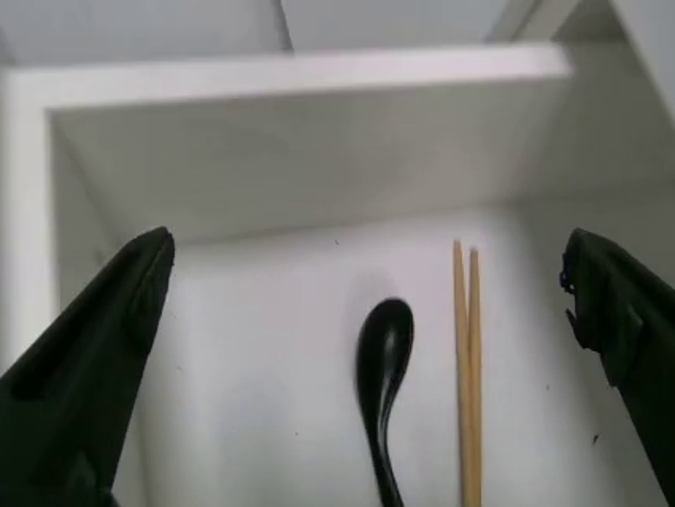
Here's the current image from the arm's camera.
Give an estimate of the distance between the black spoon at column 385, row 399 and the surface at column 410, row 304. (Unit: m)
0.058 meters
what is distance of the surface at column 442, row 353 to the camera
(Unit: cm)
30.0 centimeters
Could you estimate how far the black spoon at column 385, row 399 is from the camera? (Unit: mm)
283 millimeters
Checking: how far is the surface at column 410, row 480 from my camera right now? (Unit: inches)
10.9 inches
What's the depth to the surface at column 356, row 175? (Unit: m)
0.272 meters
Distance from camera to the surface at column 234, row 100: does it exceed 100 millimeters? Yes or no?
Yes
